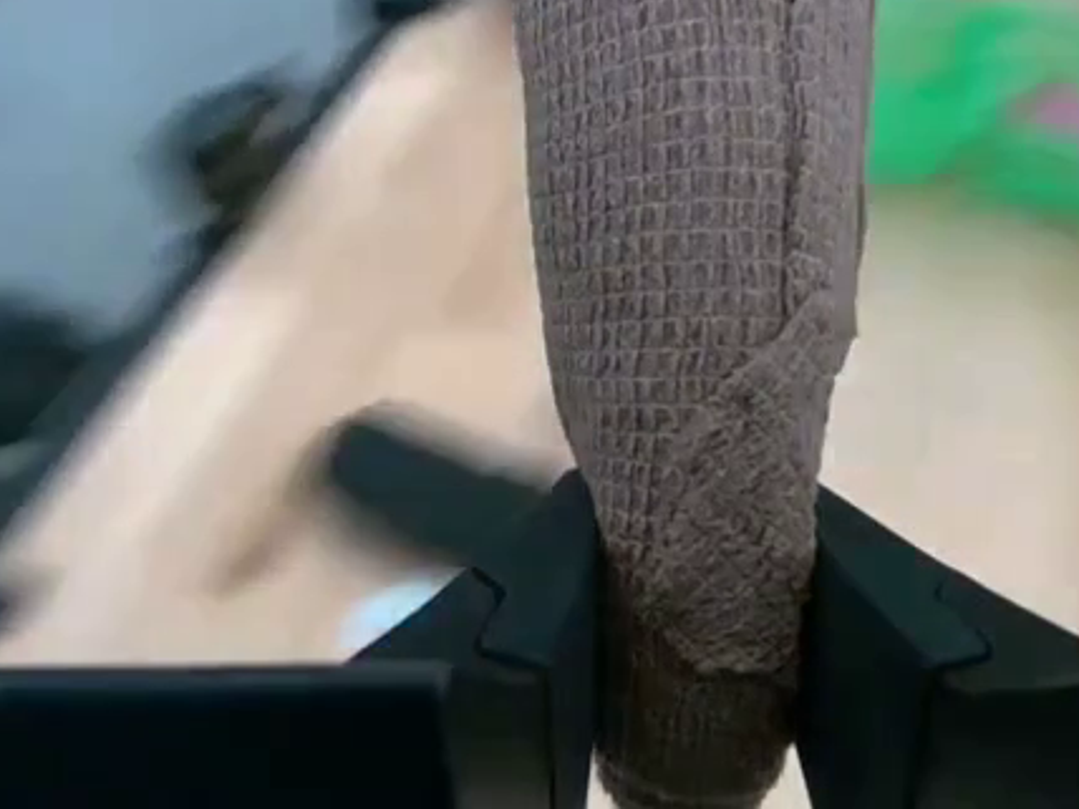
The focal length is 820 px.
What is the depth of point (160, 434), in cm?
31.6
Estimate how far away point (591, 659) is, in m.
0.078
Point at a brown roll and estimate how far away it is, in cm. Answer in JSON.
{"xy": [697, 281], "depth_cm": 7.7}
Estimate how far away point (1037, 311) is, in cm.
38.7
